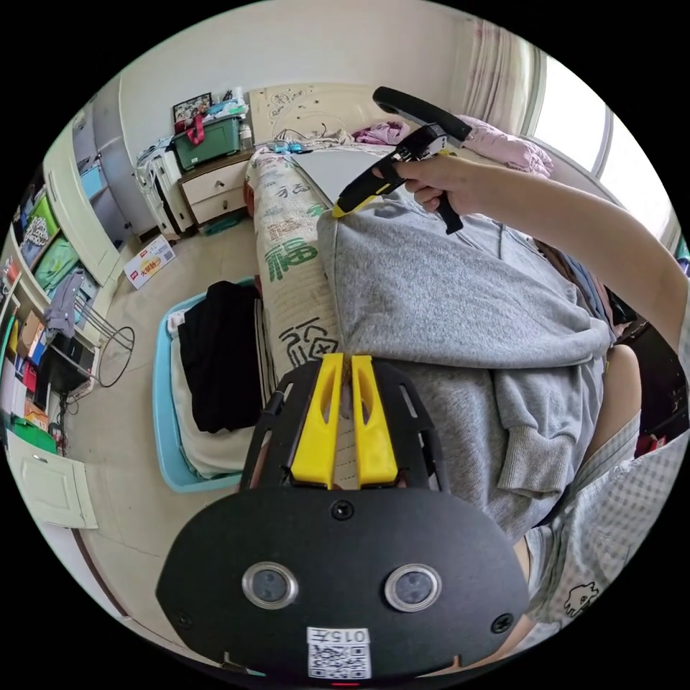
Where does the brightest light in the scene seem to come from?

It comes from the window on the right side.

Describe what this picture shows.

A fisheye view of a bedroom shows a person using hand-held grippers with yellow tips to handle a grey garment on a bed, with a tub of folded fabric on the floor beside it.

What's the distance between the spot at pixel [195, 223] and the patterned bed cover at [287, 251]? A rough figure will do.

Straight-line distance, the spot at pixel [195, 223] to the patterned bed cover at [287, 251]: 147 cm.

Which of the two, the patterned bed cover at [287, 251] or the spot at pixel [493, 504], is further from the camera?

Of the two, the patterned bed cover at [287, 251] and the spot at pixel [493, 504], the farther is the patterned bed cover at [287, 251].

